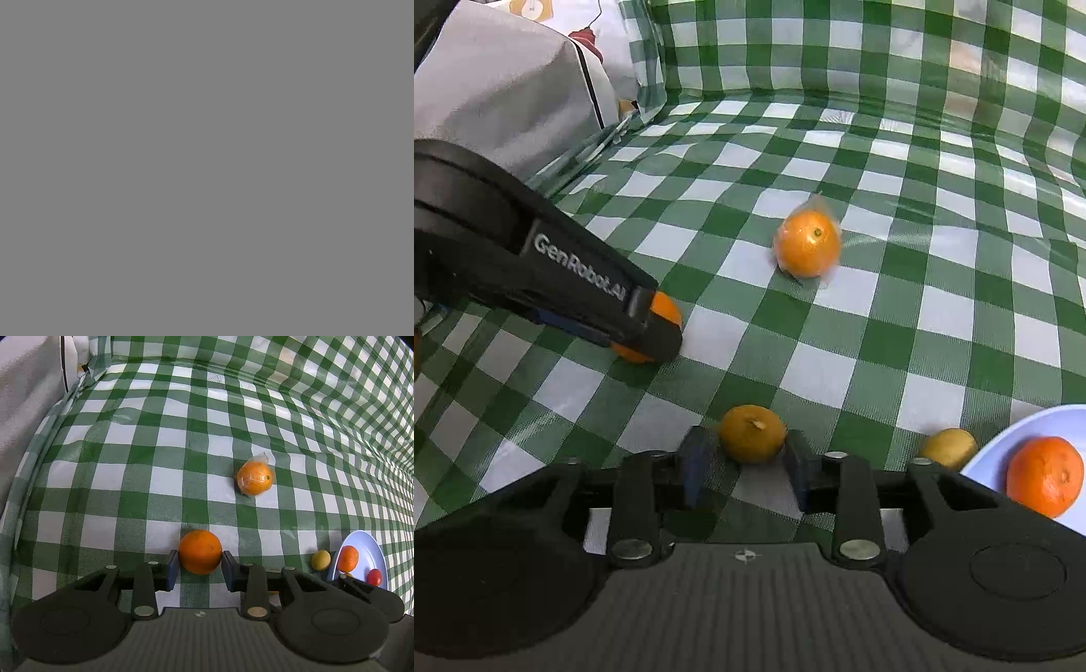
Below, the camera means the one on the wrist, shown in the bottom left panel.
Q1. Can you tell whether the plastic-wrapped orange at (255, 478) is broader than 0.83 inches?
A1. Yes.

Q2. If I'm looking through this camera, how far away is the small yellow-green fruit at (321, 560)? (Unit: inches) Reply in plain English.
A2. 8 inches or so.

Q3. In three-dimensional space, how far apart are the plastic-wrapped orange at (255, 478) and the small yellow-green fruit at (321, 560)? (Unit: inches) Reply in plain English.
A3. Somewhere around 5 inches.

